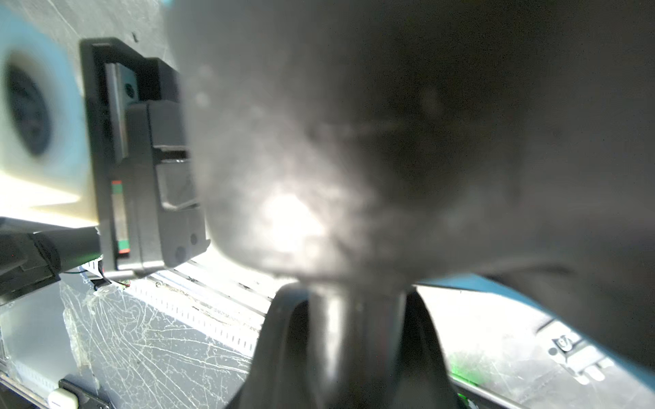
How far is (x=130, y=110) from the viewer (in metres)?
0.10

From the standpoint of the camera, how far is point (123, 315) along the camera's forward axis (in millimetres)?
429

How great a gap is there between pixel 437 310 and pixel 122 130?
13.16 inches

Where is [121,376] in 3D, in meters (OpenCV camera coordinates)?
(-0.455, 0.344, 0.470)

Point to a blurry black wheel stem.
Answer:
[354,340]

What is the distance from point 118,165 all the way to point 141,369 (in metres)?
0.57

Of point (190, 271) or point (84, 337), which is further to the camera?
point (84, 337)

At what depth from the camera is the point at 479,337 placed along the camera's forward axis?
0.950ft

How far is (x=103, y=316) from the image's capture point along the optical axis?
441 millimetres

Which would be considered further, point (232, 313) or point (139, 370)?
point (139, 370)

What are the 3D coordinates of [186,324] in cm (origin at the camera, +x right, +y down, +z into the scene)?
(-27.2, 20.7, 39.7)

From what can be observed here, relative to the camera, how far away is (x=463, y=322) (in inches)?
11.41

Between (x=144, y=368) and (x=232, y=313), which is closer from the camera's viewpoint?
(x=232, y=313)

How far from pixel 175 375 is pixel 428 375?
0.56 meters

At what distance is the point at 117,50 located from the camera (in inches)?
4.06

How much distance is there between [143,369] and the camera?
1.472 feet

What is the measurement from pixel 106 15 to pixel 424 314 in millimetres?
482

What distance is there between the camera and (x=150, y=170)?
10.2 cm
